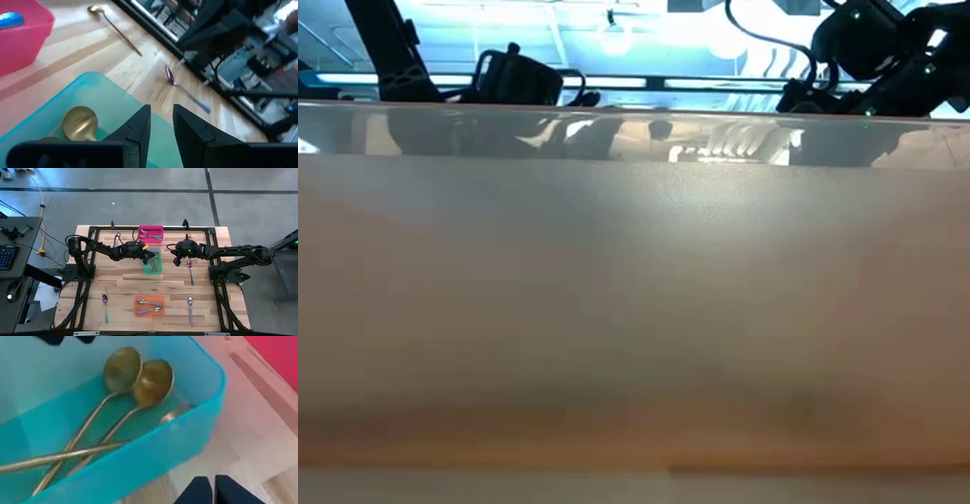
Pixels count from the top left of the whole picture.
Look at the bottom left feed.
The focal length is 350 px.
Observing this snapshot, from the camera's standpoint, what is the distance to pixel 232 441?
25.8 centimetres

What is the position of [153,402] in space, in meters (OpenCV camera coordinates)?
(0.004, -0.013, 0.277)

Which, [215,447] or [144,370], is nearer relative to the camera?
[215,447]

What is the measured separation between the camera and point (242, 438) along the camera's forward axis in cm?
25.8

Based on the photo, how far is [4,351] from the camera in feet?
0.838

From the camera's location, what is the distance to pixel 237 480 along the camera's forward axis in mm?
240

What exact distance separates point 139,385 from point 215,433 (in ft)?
0.230

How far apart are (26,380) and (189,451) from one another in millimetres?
137

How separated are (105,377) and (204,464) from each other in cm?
10.8

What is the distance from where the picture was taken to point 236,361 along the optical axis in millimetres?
300

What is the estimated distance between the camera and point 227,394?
282mm

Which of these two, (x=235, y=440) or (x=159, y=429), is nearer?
(x=159, y=429)

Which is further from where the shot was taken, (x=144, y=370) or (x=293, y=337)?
(x=144, y=370)

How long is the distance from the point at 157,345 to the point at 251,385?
0.272 feet

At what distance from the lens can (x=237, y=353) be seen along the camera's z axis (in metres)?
0.304

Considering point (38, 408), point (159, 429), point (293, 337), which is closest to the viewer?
point (159, 429)

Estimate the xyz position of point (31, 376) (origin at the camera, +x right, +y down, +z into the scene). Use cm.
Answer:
(-8.9, -3.3, 27.9)

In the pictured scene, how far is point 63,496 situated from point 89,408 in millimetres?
110

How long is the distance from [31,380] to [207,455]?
0.146 m

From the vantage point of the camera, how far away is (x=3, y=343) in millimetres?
251

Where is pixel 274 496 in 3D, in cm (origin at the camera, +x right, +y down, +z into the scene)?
(8.5, 5.2, 23.0)

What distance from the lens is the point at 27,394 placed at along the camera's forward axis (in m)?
0.288

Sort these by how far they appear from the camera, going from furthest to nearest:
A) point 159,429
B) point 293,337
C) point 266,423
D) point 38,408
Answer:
point 38,408
point 266,423
point 293,337
point 159,429
